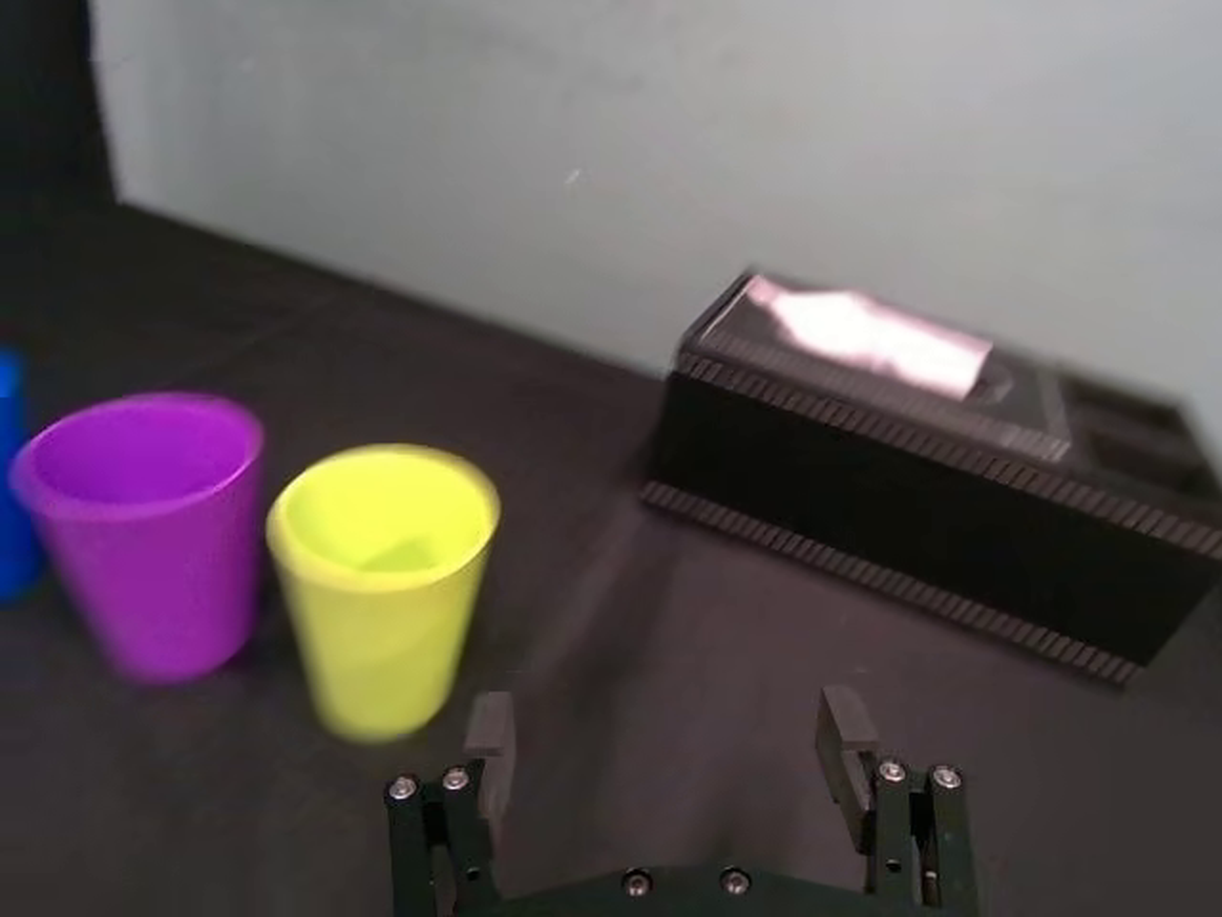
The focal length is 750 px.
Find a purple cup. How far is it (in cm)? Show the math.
Location: (138, 488)
Edge pixels: (107, 403), (240, 646)
Apparent size = √((240 − 107)² + (646 − 403)²) = 277 px
Physical size ≈ 9.4 cm
Distance = focal length × physical size ÷ apparent size = 750 × 9.4 ÷ 277 = 25.5 cm
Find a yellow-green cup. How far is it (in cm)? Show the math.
Location: (379, 533)
Edge pixels: (325, 723), (404, 446)
Apparent size = √((404 − 325)² + (723 − 446)²) = 288 px
Physical size ≈ 10.0 cm
Distance = focal length × physical size ÷ apparent size = 750 × 10.0 ÷ 288 = 26.0 cm
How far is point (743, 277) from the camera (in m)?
0.423
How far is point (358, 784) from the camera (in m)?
0.241
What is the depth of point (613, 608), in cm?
32.8
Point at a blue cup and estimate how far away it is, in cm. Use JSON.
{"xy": [20, 545], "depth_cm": 27.0}
